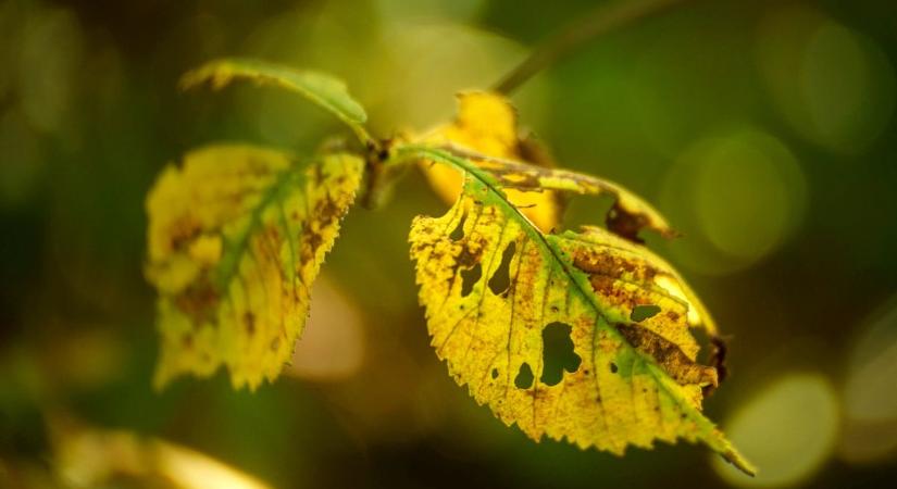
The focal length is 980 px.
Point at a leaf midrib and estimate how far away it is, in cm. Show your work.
Pixel: (578, 285)
Opposite edges: (415, 145), (748, 471)
Size in the image = √((748 − 415)² + (471 − 145)²) = 466 px
Physical size ≈ 7.0 cm
Distance = focal length × physical size ÷ size in the image = 980 × 7.0 ÷ 466 = 14.7 cm
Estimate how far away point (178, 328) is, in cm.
17.1
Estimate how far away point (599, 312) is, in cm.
13.6
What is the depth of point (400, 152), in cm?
15.7
